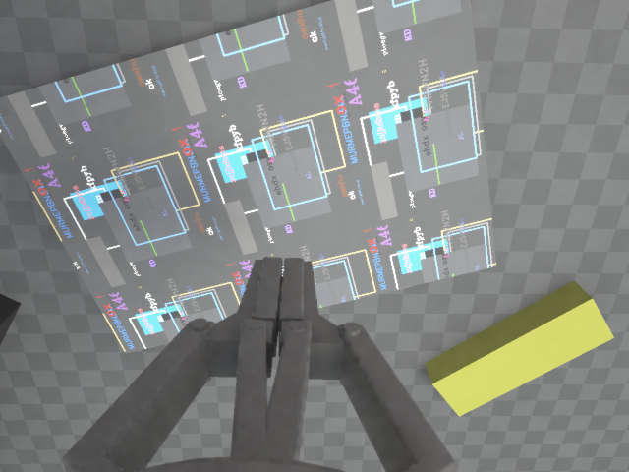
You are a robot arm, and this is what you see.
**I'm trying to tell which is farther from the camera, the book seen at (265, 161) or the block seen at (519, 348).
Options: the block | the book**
the block

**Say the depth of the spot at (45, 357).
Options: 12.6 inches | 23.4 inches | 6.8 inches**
12.6 inches

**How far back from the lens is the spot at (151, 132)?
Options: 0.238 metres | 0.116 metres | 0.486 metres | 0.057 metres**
0.238 metres

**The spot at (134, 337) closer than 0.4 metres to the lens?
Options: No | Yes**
Yes

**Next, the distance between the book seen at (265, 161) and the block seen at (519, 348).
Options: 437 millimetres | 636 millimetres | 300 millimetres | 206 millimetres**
206 millimetres

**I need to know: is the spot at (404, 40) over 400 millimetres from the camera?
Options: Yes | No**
No

